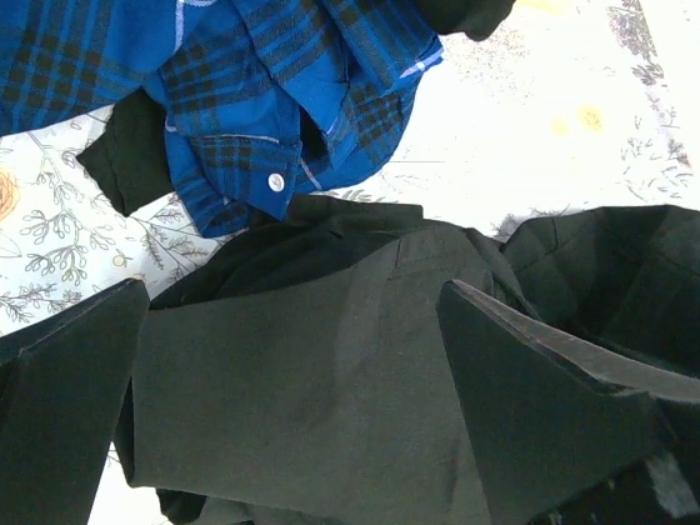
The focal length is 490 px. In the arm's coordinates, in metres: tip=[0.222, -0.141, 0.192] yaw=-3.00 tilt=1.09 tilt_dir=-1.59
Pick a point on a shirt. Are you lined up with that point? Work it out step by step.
Shirt: at (254, 28)
Spot straight below the gripper: (227, 307)
Error right in the image: about -0.001 m
Error up in the image: about 0.130 m
Image right, in the arm's axes = (cos(yaw), sin(yaw)) = (cos(-3.00), sin(-3.00)) = (-0.990, -0.141)
Image up, in the arm's axes = (-sin(yaw), cos(yaw)) = (0.141, -0.990)
Move = error right * image right + error up * image up = -0.001 * (-0.990, -0.141) + 0.130 * (0.141, -0.990) = (0.019, -0.129) m
Goal = tip + move = (0.222, -0.141) + (0.019, -0.129) = (0.241, -0.270) m
Distance to move = sqrt(0.019^2 + (-0.129)^2) = 0.130 m
Lined up (within 0.02 m)? 0.130 >= 0.02, so no
